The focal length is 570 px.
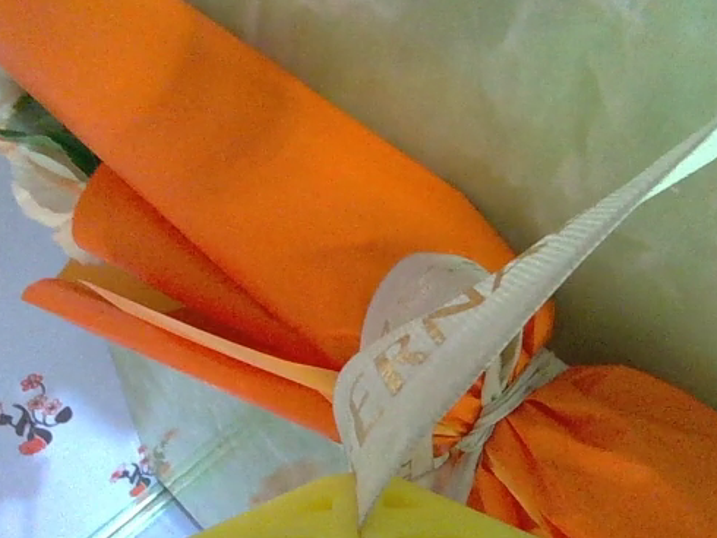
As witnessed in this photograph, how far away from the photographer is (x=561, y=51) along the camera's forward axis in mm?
136

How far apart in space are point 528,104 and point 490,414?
0.265 feet

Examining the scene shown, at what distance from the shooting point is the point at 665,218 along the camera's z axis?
0.139 metres

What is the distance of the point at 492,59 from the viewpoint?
148mm

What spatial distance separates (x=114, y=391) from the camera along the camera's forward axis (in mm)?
630

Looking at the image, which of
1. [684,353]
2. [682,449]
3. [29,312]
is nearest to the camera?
[682,449]

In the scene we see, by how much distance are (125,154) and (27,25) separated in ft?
0.199

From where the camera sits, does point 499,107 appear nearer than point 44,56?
Yes

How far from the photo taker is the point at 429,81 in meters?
0.165

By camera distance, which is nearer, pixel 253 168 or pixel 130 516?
pixel 253 168

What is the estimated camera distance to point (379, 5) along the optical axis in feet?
0.535

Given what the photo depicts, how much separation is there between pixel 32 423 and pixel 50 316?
5.25 inches

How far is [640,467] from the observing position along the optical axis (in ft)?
0.419

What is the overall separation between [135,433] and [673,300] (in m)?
0.692

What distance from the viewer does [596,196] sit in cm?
14.8

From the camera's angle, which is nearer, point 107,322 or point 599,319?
point 599,319

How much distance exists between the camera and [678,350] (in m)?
0.153

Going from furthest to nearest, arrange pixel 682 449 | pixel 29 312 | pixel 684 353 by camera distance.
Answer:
pixel 29 312, pixel 684 353, pixel 682 449

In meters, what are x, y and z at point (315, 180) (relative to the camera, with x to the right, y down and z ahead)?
(-0.012, -0.025, 0.159)

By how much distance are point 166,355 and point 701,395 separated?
0.165 metres

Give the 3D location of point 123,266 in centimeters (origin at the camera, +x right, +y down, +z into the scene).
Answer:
(-7.8, -0.1, 18.7)

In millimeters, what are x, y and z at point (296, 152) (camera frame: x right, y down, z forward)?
(-18, -33, 162)

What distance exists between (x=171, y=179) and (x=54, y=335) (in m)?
0.430
